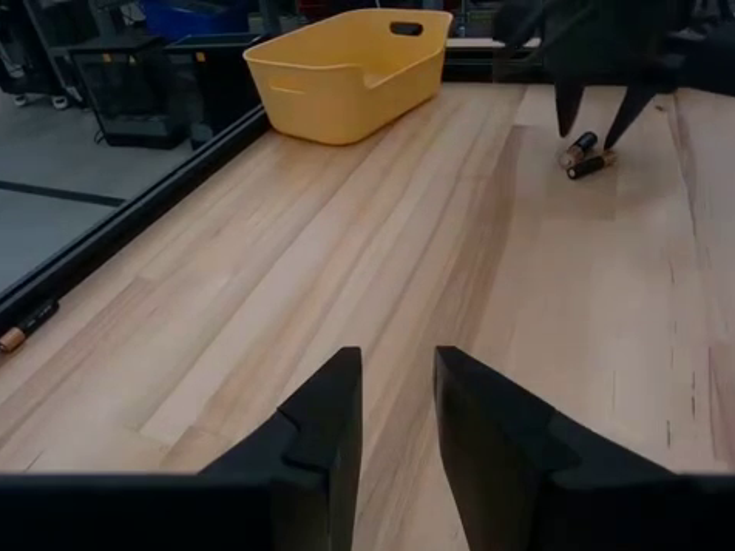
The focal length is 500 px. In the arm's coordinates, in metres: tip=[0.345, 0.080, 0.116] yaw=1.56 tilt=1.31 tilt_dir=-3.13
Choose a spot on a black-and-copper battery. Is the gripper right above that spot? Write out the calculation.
Black-and-copper battery: pixel (579, 148)
Going straight down, the gripper lands: below the image
Error right in the image ≈ 0.172 m
Error up in the image ≈ 0.314 m
Image right, in the arm's axes = (cos(yaw), sin(yaw)) = (cos(1.56), sin(1.56)) = (0.011, 1.000)
Image up, in the arm's axes = (-sin(yaw), cos(yaw)) = (-1.000, 0.011)
Move = error right × image right + error up × image up = 0.172 × (0.011, 1.000) + 0.314 × (-1.000, 0.011) = (-0.312, 0.175) m
Target = tip + move = (0.345, 0.080) + (-0.312, 0.175) = (0.033, 0.255) m
Distance to move = √((-0.312)² + 0.175²) = 0.358 m
Lined up (within 0.02 m)? 0.358 ≥ 0.02, so no
